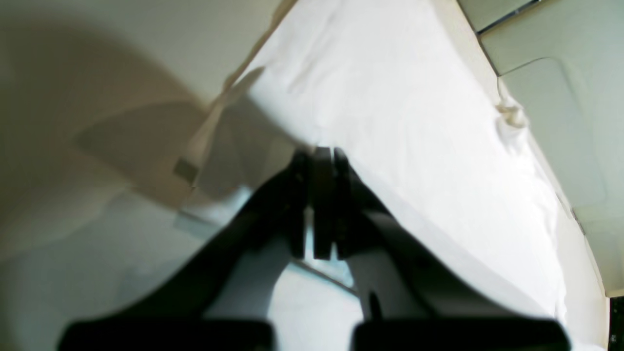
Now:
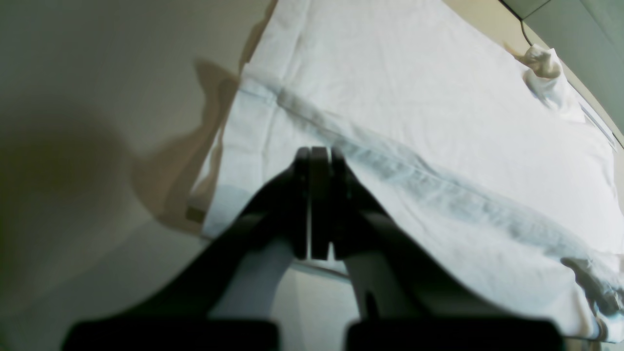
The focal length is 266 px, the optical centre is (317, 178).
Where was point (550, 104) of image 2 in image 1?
[511, 150]
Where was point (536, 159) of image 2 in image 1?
[498, 192]
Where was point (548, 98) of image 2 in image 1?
[510, 145]
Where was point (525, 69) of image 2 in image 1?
[497, 116]
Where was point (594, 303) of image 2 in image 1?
hidden
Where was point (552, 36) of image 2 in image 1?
[519, 97]
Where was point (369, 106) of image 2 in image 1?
[377, 100]
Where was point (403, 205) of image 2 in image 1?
[394, 197]
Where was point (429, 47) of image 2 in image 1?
[430, 69]
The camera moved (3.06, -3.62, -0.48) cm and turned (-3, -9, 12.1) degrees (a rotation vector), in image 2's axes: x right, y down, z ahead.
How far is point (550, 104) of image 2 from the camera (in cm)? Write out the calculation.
In image 1: (511, 150)
Lens distortion: small
Without the rotation = (511, 150) rotated by (3, 9, -12.1) degrees = (573, 80)
Disparity in y = 80 − 104 = -24 px
Pixels from centre = 80 − 178 = -98 px
Depth = (focal length × move down − pixels from centre × move ahead) / disparity = (266 × (-3.62) − (-98) × (-0.48)) / (-24) = (-962.92 − 47.04) / (-24) = -1009.96 / (-24) = 42.1 cm
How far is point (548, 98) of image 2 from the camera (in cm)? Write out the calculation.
In image 1: (510, 145)
Lens distortion: small
Without the rotation = (510, 145) rotated by (3, 9, -12.1) degrees = (570, 74)
Disparity in y = 74 − 98 = -24 px
Pixels from centre = 74 − 178 = -104 px
Depth = (focal length × move down − pixels from centre × move ahead) / disparity = (266 × (-3.62) − (-104) × (-0.48)) / (-24) = (-962.92 − 49.92) / (-24) = -1012.84 / (-24) = 42.2 cm
